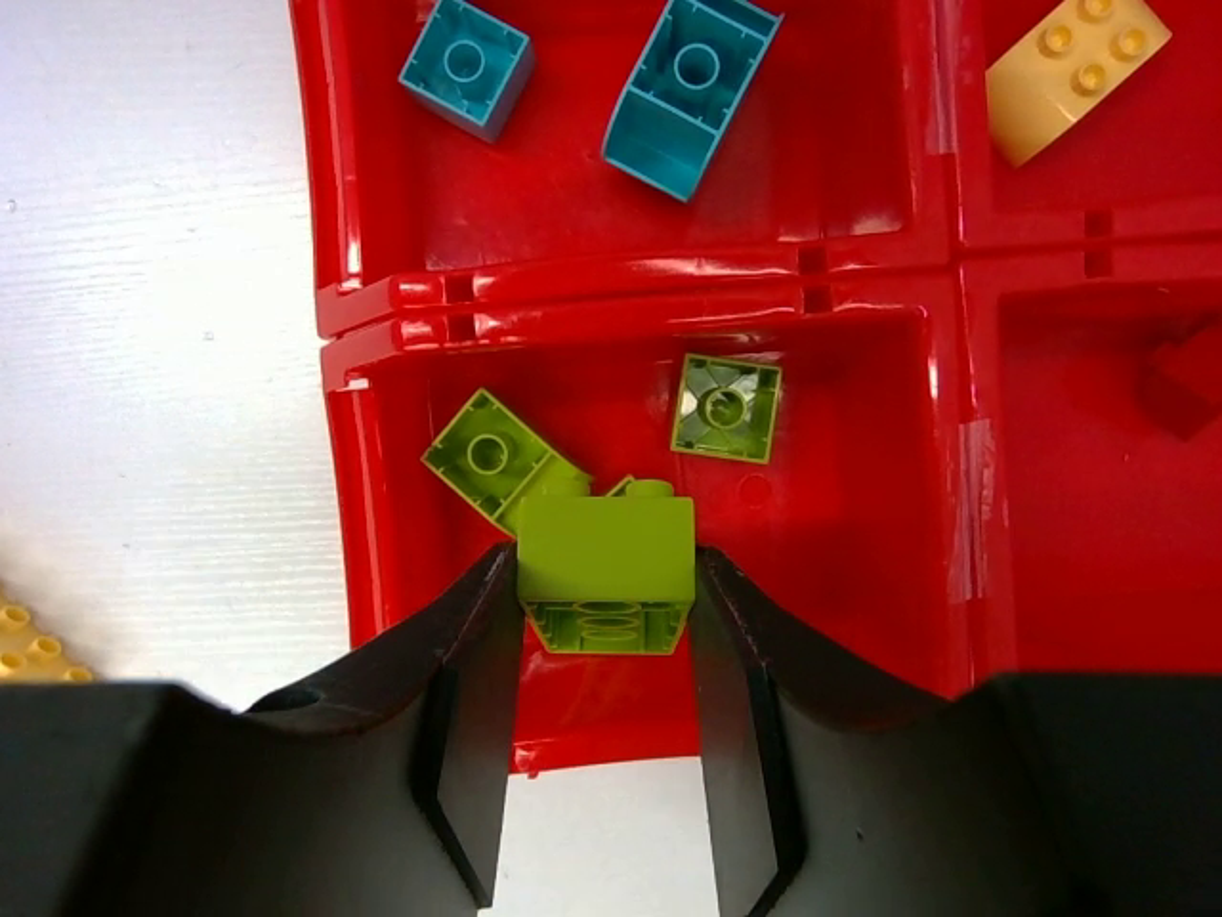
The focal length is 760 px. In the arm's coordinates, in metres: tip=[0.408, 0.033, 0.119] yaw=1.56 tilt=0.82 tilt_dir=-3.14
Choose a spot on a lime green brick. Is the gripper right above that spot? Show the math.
Lime green brick: pixel (608, 545)
Spot straight below the gripper: (604, 560)
Error right in the image ≈ 0.001 m
Error up in the image ≈ 0.006 m
Image right, in the arm's axes = (cos(yaw), sin(yaw)) = (cos(1.56), sin(1.56)) = (0.011, 1.000)
Image up, in the arm's axes = (-sin(yaw), cos(yaw)) = (-1.000, 0.011)
Move = error right × image right + error up × image up = 0.001 × (0.011, 1.000) + 0.006 × (-1.000, 0.011) = (-0.006, 0.001) m
Target = tip + move = (0.408, 0.033) + (-0.006, 0.001) = (0.402, 0.034) m
Distance to move = √((-0.006)² + 0.001²) = 0.006 m
Lined up (within 0.02 m)? 0.006 < 0.02, so yes
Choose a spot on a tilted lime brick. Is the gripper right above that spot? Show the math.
Tilted lime brick: pixel (489, 455)
Spot straight below the gripper: (604, 560)
Error right in the image ≈ -0.040 m
Error up in the image ≈ 0.018 m
Image right, in the arm's axes = (cos(yaw), sin(yaw)) = (cos(1.56), sin(1.56)) = (0.011, 1.000)
Image up, in the arm's axes = (-sin(yaw), cos(yaw)) = (-1.000, 0.011)
Move = error right × image right + error up × image up = -0.040 × (0.011, 1.000) + 0.018 × (-1.000, 0.011) = (-0.018, -0.040) m
Target = tip + move = (0.408, 0.033) + (-0.018, -0.040) = (0.390, -0.007) m
Distance to move = √((-0.018)² + (-0.040)²) = 0.044 m
Lined up (within 0.02 m)? 0.044 ≥ 0.02, so no
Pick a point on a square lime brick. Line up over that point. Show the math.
Square lime brick: pixel (728, 407)
Spot straight below the gripper: (604, 560)
Error right in the image ≈ 0.037 m
Error up in the image ≈ 0.032 m
Image right, in the arm's axes = (cos(yaw), sin(yaw)) = (cos(1.56), sin(1.56)) = (0.011, 1.000)
Image up, in the arm's axes = (-sin(yaw), cos(yaw)) = (-1.000, 0.011)
Move = error right × image right + error up × image up = 0.037 × (0.011, 1.000) + 0.032 × (-1.000, 0.011) = (-0.032, 0.037) m
Target = tip + move = (0.408, 0.033) + (-0.032, 0.037) = (0.376, 0.070) m
Distance to move = √((-0.032)² + 0.037²) = 0.049 m
Lined up to begin with (within 0.02 m)? 0.049 ≥ 0.02, so no
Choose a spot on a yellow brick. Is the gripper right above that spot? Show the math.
Yellow brick: pixel (1077, 67)
Spot straight below the gripper: (604, 560)
Error right in the image ≈ 0.145 m
Error up in the image ≈ 0.138 m
Image right, in the arm's axes = (cos(yaw), sin(yaw)) = (cos(1.56), sin(1.56)) = (0.011, 1.000)
Image up, in the arm's axes = (-sin(yaw), cos(yaw)) = (-1.000, 0.011)
Move = error right × image right + error up × image up = 0.145 × (0.011, 1.000) + 0.138 × (-1.000, 0.011) = (-0.136, 0.147) m
Target = tip + move = (0.408, 0.033) + (-0.136, 0.147) = (0.272, 0.180) m
Distance to move = √((-0.136)² + 0.147²) = 0.200 m
Lined up (within 0.02 m)? 0.200 ≥ 0.02, so no
